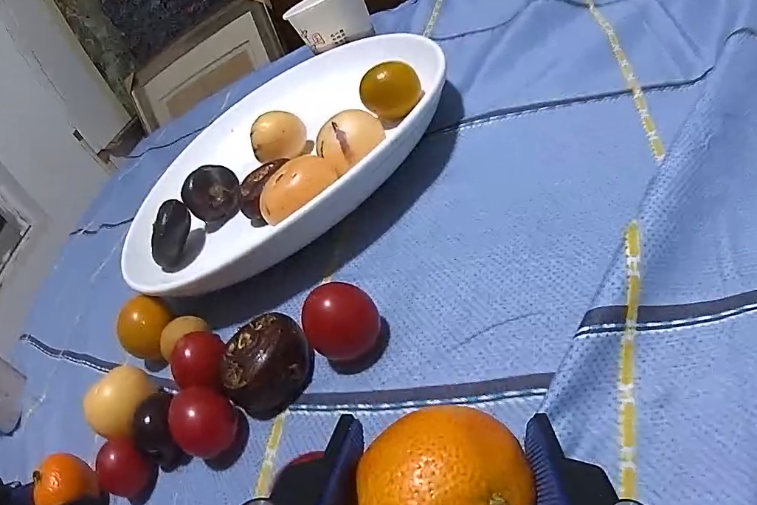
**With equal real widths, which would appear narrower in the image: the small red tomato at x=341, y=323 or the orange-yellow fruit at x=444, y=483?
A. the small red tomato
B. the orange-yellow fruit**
A.

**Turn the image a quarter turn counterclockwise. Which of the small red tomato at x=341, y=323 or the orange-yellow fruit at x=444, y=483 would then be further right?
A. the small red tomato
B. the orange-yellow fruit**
B.

